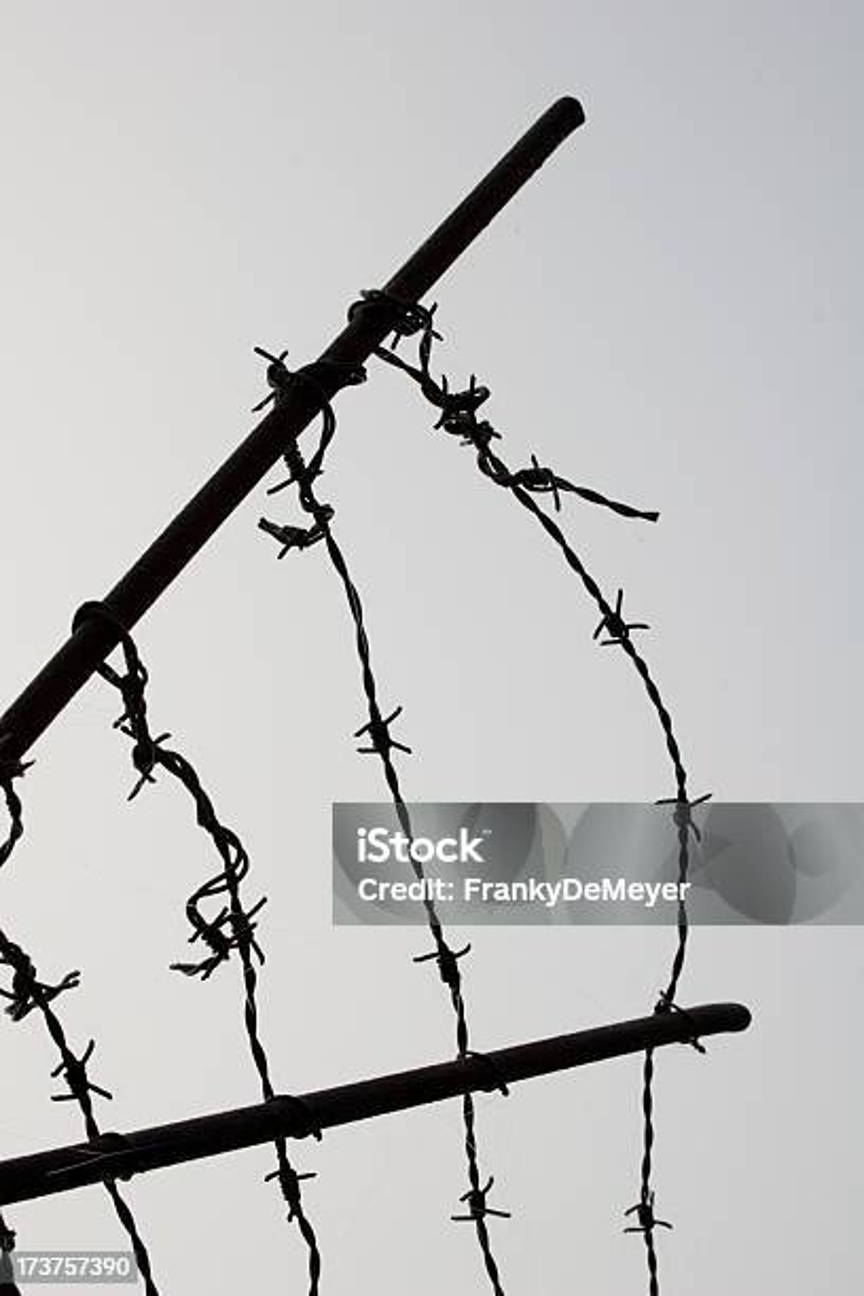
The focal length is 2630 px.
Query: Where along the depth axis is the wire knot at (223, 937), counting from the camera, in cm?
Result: 116.3cm.
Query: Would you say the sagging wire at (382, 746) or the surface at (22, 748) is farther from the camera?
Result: I think the sagging wire at (382, 746).
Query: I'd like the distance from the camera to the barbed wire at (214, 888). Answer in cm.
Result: Depth: 121.7cm.
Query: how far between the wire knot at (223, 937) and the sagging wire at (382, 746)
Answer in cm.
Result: That's roughly 18.3cm.
